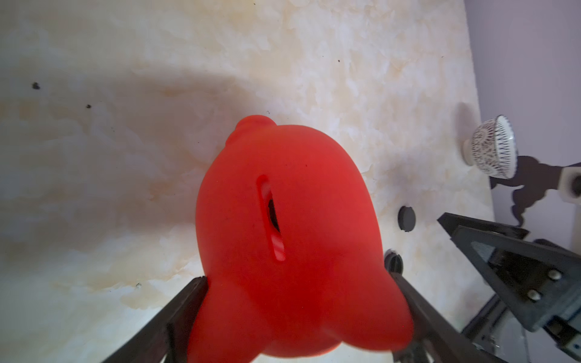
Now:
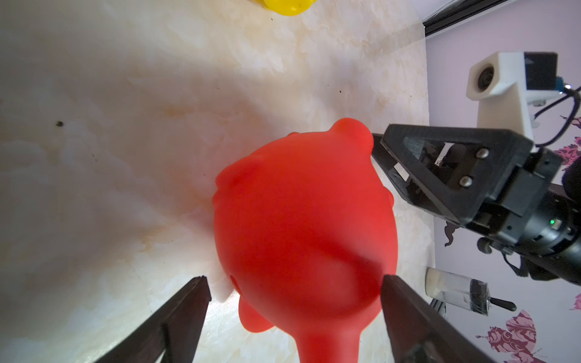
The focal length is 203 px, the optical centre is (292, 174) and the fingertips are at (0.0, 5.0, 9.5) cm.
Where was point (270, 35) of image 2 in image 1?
[254, 18]
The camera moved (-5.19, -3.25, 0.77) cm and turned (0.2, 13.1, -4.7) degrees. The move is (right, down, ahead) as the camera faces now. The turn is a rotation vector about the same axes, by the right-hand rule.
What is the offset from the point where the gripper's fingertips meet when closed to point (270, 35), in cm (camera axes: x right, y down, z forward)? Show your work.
In image 1: (254, 18)
Lens distortion: small
Corrected for the turn = (254, 18) rotated by (-0.2, -13.1, 4.7) degrees = (217, 4)
Shift in x = 217 - 270 = -53 px
Pixels from centre = 217 - 292 = -75 px
Depth = (focal length * move right - pixels from centre * move ahead) / shift = (203 * (-5.19) - (-75) * 0.77) / (-53) = (-1053.57 - (-57.75)) / (-53) = -995.82 / (-53) = 18.8 cm
Right of the camera ≈ -2.0 cm
Down from the camera ≈ -12.1 cm
Offset = (right, down, depth) - fingertips = (-2.0, -12.1, 18.8) - (0.0, 5.0, 9.5) = (-2.0, -17.1, 9.3) cm
Between the fingers? no
